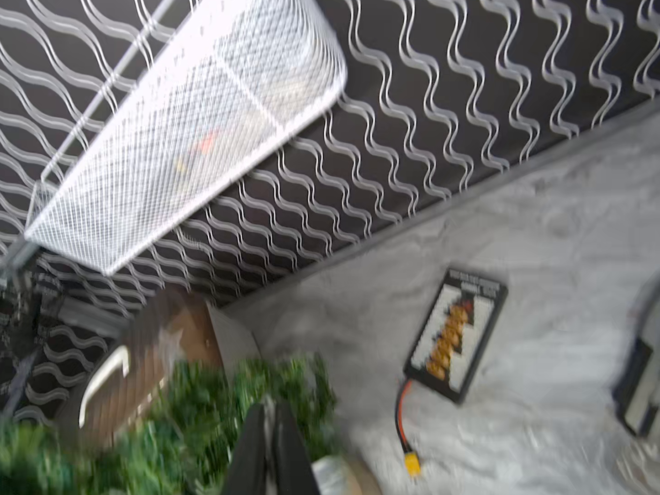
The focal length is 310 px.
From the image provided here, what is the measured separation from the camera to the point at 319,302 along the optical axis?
0.560m

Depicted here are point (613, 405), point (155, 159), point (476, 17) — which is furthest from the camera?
point (476, 17)

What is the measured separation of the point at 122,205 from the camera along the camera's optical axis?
31.4cm

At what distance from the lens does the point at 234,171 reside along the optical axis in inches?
11.58

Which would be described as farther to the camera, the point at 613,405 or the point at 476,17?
the point at 476,17

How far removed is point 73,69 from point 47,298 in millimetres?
483

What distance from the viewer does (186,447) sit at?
21.0 centimetres

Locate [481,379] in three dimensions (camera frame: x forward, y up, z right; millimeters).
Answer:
(386, -141, 167)

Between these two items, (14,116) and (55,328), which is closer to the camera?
(14,116)

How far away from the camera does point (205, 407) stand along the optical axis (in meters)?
0.239

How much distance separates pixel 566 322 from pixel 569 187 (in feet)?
0.538

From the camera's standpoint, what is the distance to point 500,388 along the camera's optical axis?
37.3 cm

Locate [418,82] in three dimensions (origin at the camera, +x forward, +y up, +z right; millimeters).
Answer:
(409, 192, 105)

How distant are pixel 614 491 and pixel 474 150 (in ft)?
1.214

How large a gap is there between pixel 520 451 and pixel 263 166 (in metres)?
0.435

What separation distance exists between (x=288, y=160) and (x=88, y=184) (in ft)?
0.866

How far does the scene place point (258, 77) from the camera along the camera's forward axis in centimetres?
26.1

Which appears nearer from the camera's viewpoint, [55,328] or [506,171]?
[506,171]

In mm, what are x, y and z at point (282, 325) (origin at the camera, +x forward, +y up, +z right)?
(580, -140, -96)

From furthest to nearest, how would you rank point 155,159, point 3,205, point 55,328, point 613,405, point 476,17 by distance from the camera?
point 55,328, point 3,205, point 476,17, point 613,405, point 155,159

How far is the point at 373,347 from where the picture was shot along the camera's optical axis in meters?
0.468

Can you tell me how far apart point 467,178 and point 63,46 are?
57.2 cm

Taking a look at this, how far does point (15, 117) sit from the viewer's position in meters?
0.346
